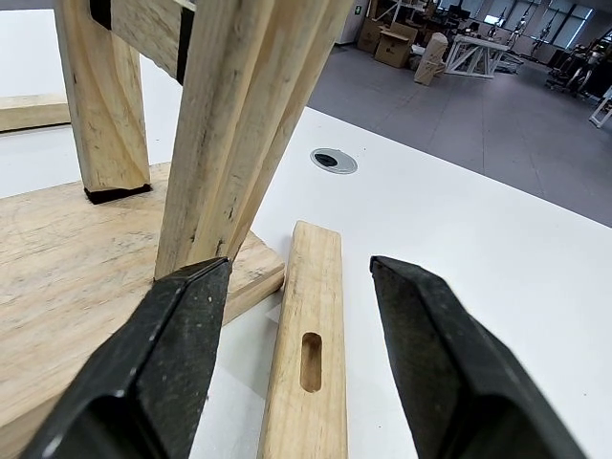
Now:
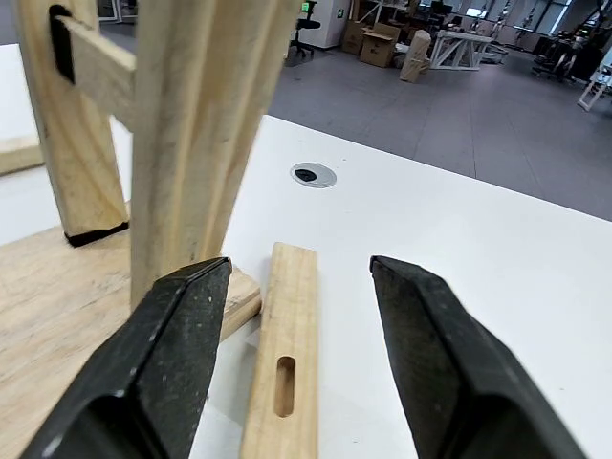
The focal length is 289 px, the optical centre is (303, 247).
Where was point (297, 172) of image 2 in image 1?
[318, 156]
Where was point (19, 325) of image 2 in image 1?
[34, 276]
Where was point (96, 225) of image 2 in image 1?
[118, 183]
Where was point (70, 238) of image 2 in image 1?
[90, 194]
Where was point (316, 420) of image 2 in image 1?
[343, 397]
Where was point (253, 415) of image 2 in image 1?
[279, 387]
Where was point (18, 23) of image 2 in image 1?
out of view
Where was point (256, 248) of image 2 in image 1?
[277, 225]
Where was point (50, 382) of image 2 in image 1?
[66, 336]
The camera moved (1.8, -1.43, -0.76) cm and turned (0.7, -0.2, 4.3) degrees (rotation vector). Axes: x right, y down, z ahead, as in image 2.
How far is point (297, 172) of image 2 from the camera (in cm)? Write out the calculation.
Match in image 1: (318, 156)
Lens distortion: small
Without the rotation = (318, 156) rotated by (-0.7, 0.2, -4.3) degrees = (312, 159)
Shift in x = 312 - 297 = 15 px
Pixels from centre = 312 - 303 = 9 px
Depth = (focal length * move right - pixels from centre * move ahead) / shift = (289 * 1.8 - 9 * (-0.76)) / 15 = (520.2 - (-6.84)) / 15 = 527.04 / 15 = 35.1 cm
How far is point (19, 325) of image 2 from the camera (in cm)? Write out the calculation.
Match in image 1: (34, 276)
Lens distortion: small
Without the rotation = (34, 276) rotated by (-0.7, 0.2, -4.3) degrees = (38, 300)
Shift in y = 300 - 325 = -25 px
Pixels from centre = 300 - 247 = 53 px
Depth = (focal length * move down - pixels from centre * move ahead) / shift = (289 * (-1.43) - 53 * (-0.76)) / (-25) = (-413.27 - (-40.28)) / (-25) = -372.99 / (-25) = 14.9 cm
